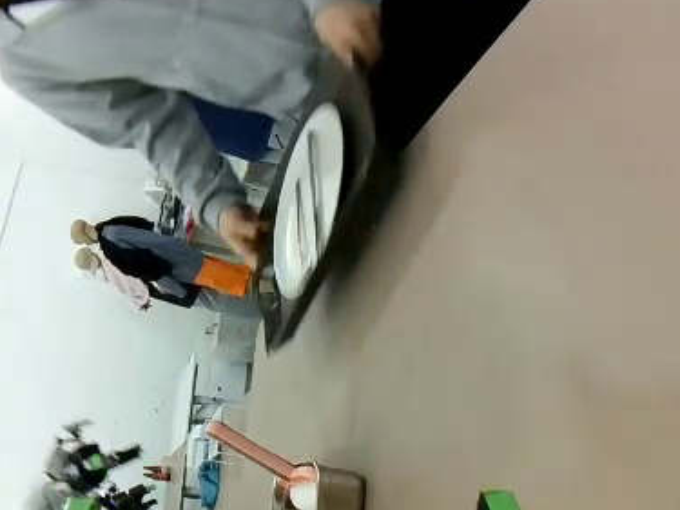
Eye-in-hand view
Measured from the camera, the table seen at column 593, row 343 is 15.0 inches away.
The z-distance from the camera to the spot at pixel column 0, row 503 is 170.2 inches.
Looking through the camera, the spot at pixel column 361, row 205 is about 34.2 inches away.
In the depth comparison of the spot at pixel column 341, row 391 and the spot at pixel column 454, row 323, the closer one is the spot at pixel column 454, row 323.
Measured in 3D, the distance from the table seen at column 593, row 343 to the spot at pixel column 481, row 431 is 5.3 inches.
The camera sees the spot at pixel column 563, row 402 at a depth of 15.5 inches.
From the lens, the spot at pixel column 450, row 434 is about 20.5 inches away.
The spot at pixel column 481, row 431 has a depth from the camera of 18.8 inches.
